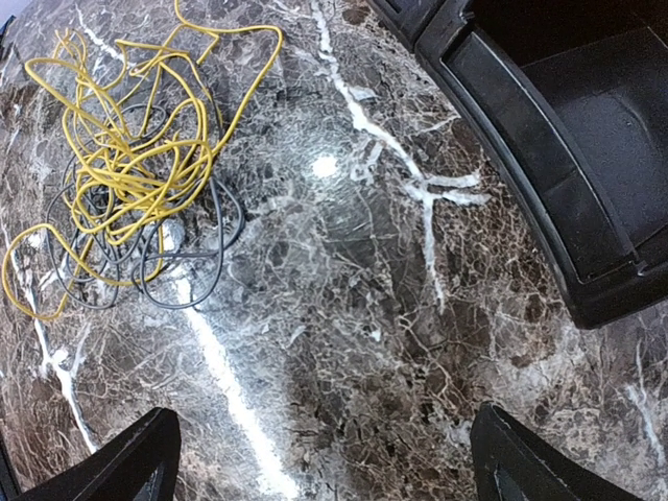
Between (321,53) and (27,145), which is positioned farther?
(27,145)

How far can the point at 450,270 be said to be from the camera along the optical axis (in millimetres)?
131

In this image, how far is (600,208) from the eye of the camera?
0.266 ft

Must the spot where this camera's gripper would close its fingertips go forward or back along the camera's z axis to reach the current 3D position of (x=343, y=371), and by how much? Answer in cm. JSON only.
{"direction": "forward", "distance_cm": 3.8}

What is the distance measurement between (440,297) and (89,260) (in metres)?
0.19

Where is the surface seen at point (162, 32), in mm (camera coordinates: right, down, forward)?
(-119, -161, 211)

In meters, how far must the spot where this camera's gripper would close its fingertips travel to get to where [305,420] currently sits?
0.04

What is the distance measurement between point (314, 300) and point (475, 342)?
0.06 meters

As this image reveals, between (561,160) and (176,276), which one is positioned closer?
(561,160)

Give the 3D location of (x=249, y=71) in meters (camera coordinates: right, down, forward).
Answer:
(-0.041, -0.099, 0.178)

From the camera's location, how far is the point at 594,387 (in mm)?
106

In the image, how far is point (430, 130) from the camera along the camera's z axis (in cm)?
14.5

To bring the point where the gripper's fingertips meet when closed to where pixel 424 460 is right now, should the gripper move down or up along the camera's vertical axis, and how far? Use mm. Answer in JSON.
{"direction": "down", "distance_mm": 27}

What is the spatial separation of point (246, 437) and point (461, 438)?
0.09 m

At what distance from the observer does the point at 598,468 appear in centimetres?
9.6

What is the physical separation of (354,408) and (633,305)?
0.10 m

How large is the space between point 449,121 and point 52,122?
296 millimetres

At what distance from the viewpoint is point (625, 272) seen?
0.246 feet

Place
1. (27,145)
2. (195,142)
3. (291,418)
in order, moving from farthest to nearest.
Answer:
(27,145), (195,142), (291,418)

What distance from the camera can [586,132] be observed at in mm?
126

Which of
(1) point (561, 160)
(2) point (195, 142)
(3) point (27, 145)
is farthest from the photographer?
(3) point (27, 145)

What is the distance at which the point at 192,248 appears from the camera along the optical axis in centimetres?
15.9

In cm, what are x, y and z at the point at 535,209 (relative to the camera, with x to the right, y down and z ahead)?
(6.6, -1.3, 9.8)

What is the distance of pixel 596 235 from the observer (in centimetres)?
8.3

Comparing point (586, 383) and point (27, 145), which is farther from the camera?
point (27, 145)

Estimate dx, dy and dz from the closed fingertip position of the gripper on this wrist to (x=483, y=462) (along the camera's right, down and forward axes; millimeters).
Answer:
(46, 10, -9)

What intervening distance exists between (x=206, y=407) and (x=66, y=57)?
34.4cm
